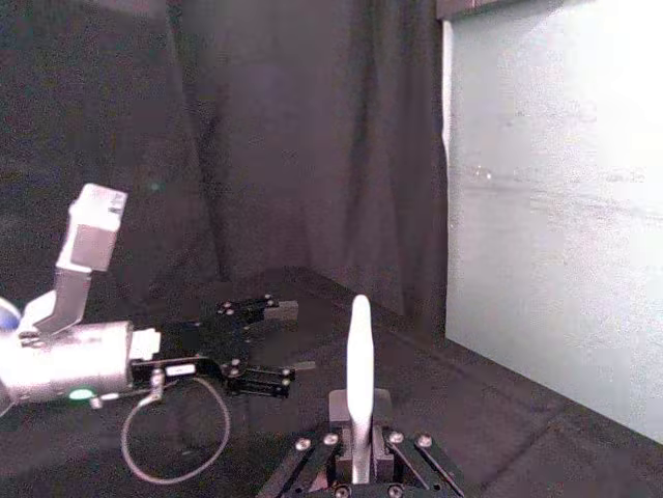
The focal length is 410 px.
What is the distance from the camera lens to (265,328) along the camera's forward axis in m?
0.627

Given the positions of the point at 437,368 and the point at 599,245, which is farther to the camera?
the point at 599,245

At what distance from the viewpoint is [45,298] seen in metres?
0.298

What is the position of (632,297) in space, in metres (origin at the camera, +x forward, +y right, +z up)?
(0.635, 0.474, -0.075)

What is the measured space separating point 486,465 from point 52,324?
14.74 inches

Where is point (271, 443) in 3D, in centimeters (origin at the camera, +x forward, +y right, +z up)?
(40.0, -5.8, -19.1)

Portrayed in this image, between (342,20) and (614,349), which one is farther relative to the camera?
(342,20)

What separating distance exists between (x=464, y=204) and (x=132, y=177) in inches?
25.37

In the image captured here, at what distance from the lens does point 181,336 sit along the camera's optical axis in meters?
0.360

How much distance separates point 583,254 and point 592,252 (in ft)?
0.045

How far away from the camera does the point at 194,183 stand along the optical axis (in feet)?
2.455

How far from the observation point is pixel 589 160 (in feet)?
2.112

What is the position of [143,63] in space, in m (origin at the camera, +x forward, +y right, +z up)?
(0.655, -0.303, 0.301)

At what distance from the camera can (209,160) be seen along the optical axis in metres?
0.750

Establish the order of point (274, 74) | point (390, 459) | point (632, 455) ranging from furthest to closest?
point (274, 74), point (632, 455), point (390, 459)

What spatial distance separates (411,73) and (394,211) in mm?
279

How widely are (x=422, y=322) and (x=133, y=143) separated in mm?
692

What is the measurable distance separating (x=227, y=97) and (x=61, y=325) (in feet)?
1.792

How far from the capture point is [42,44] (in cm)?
59.2

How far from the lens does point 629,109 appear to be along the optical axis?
58.7 centimetres

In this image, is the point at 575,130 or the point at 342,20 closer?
the point at 575,130

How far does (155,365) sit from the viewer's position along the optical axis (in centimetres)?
33.2

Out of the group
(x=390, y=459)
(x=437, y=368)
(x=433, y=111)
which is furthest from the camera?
(x=433, y=111)
